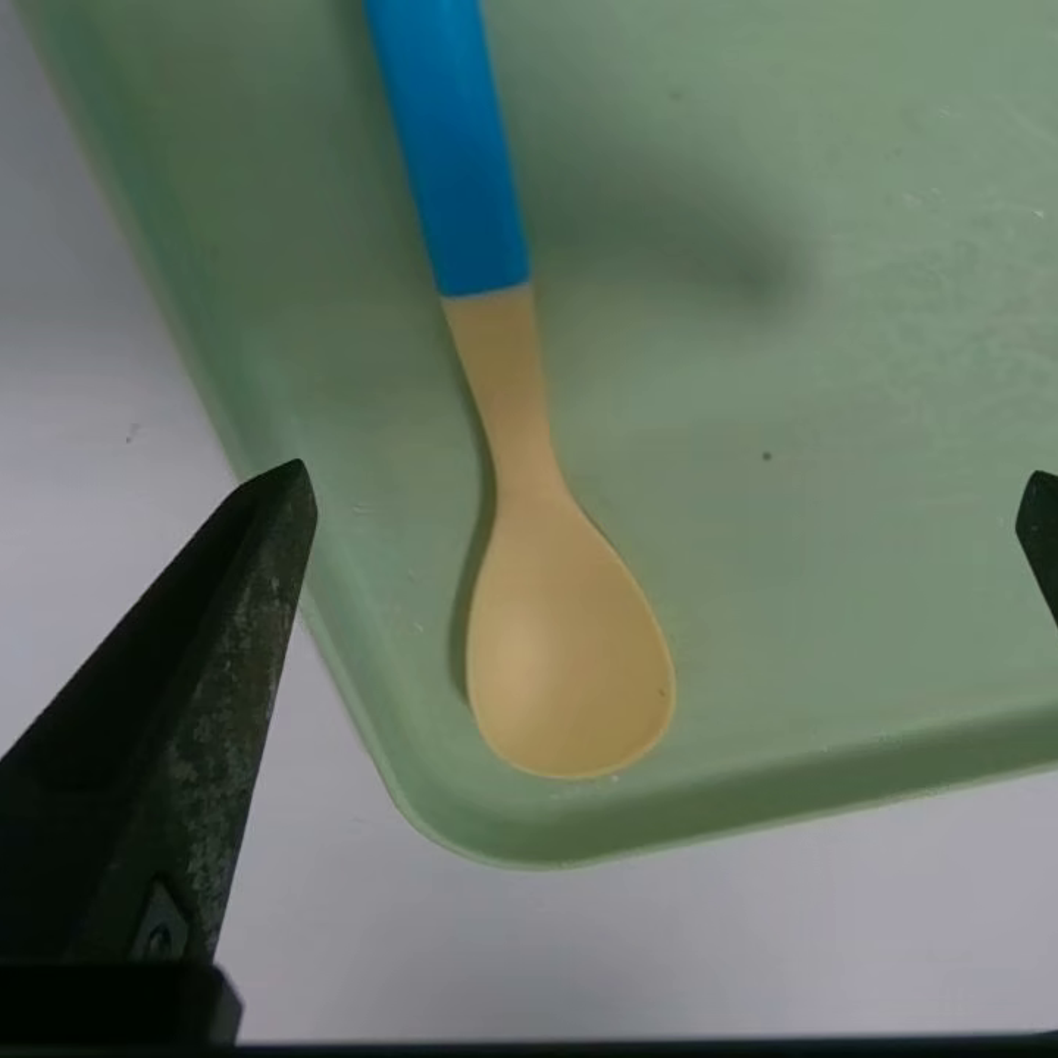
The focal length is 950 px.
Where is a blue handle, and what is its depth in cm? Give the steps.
Pixel: (462, 259)
Edge pixels: (402, 151), (501, 131)
Apparent size = sqrt((501 - 402)^2 + (151 - 131)^2) = 101 px
Physical size: about 1.4 cm
Depth = focal length * physical size / apparent size = 950 * 1.4 / 101 = 13.2 cm
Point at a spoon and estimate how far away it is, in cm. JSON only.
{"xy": [567, 651], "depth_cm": 18.8}
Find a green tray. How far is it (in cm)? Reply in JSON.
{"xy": [958, 244], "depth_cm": 15.8}
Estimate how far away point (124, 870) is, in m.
0.070
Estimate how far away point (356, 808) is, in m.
0.220
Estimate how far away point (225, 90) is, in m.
0.139
